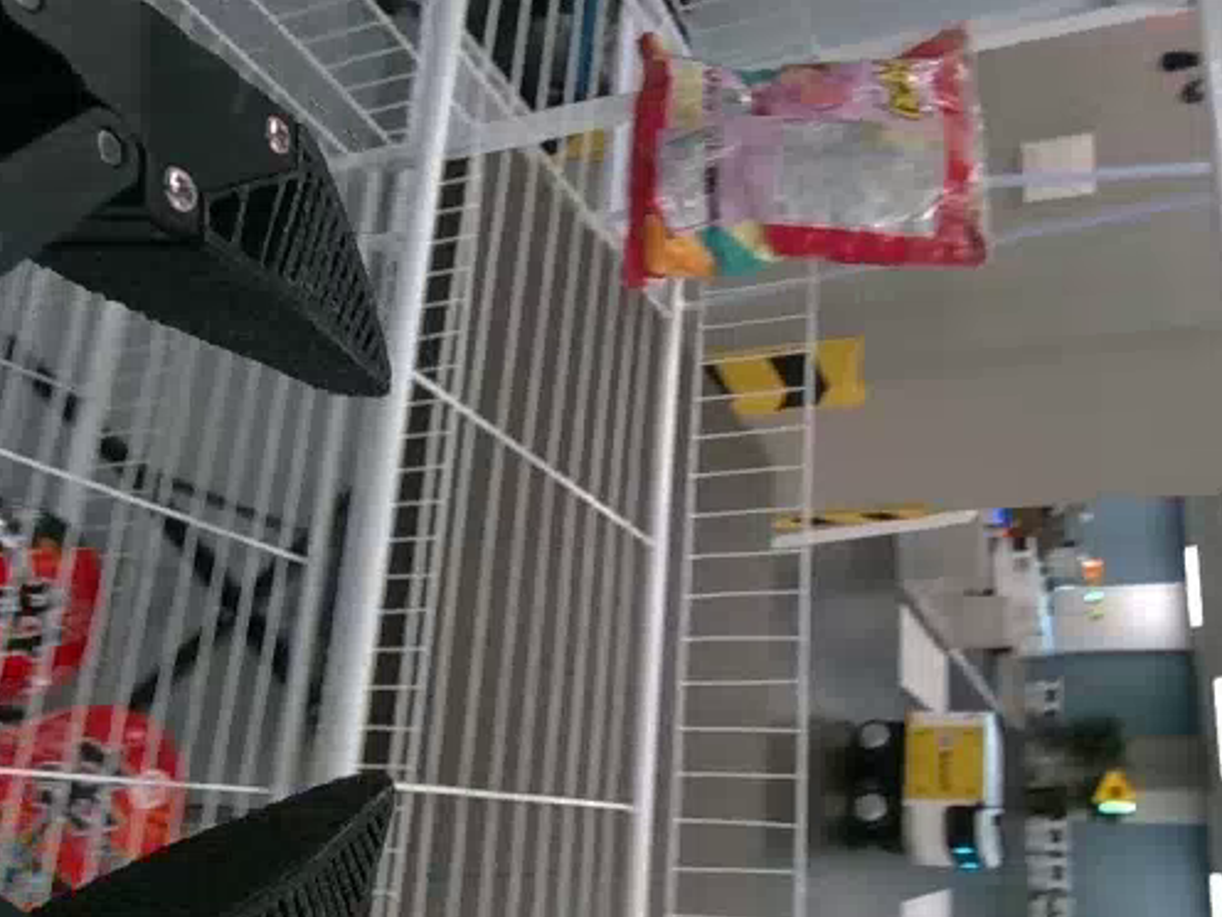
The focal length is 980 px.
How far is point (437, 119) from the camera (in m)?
0.42
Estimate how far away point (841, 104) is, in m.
0.56
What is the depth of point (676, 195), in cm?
57.5
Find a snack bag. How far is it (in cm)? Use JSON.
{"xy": [848, 161], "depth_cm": 56.9}
